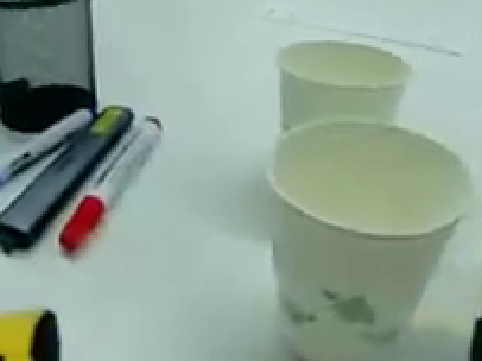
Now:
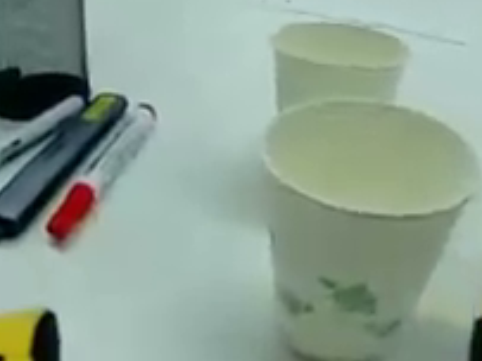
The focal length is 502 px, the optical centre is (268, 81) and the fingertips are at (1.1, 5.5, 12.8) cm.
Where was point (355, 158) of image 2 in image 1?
[355, 177]
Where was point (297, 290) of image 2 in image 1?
[300, 301]
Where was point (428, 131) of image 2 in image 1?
[426, 152]
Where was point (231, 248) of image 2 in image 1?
[235, 258]
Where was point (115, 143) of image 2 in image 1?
[123, 156]
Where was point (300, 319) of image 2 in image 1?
[302, 328]
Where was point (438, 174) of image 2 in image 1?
[434, 194]
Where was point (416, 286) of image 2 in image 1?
[412, 298]
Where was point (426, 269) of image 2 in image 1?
[422, 281]
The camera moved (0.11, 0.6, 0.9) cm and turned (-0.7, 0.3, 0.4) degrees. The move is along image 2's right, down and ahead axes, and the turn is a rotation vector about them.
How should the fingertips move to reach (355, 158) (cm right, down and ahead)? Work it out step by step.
Match in image 1: (355, 177)
Lens distortion: small
With the camera's turn undone = (355, 177) rotated by (0.7, -0.3, -0.4) degrees = (353, 170)
Shift in y = 170 - 158 = 12 px
Pixels from centre = 170 - 81 = 89 px
Depth = (focal length * move down - pixels from centre * move ahead) / shift = (502 * 0.6 - 89 * 0.9) / 12 = (301.2 - 80.1) / 12 = 221.1 / 12 = 18.4 cm
Right of the camera = (x - centre x) * depth / focal length = (355 - 268) * 18.4 / 502 = 3.2 cm
Down from the camera = (y - centre y) * depth / focal length = (158 - 81) * 18.4 / 502 = 2.8 cm
Offset = (right, down, depth) - fingertips = (3.2, 2.8, 18.4) - (1.1, 5.5, 12.8) = (2.1, -2.7, 5.6) cm
Between the fingers? no
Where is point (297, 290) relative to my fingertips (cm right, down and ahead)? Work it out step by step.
Match in image 1: (300, 301)
Lens distortion: too large to triangulate
Depth by eye ≈ 15.3 cm
Right of the camera ≈ 1.0 cm
Down from the camera ≈ 6.8 cm
Offset = (right, down, depth) - fingertips = (1.0, 6.8, 15.3) - (1.1, 5.5, 12.8) = (-0.1, 1.3, 2.5) cm
Between the fingers? no
